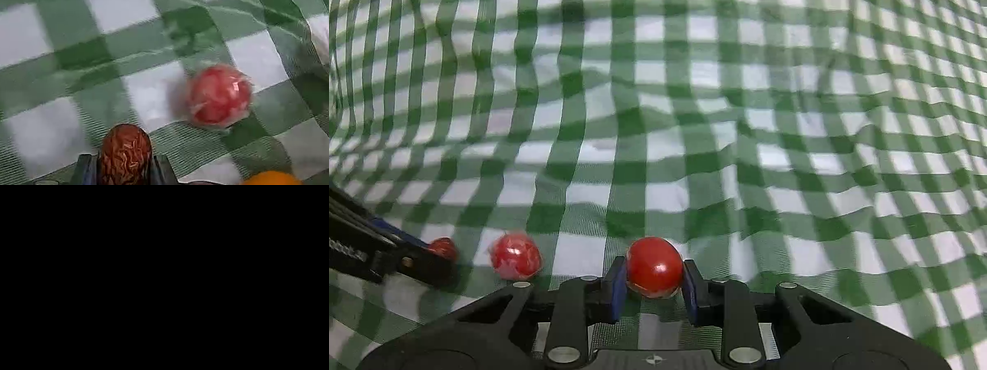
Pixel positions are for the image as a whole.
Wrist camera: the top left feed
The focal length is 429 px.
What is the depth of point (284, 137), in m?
0.211
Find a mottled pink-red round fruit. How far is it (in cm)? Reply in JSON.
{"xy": [219, 93], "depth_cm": 19.5}
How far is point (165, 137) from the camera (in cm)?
20.3
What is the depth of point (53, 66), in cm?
21.1
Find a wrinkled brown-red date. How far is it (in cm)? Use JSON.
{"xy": [125, 165], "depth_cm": 13.9}
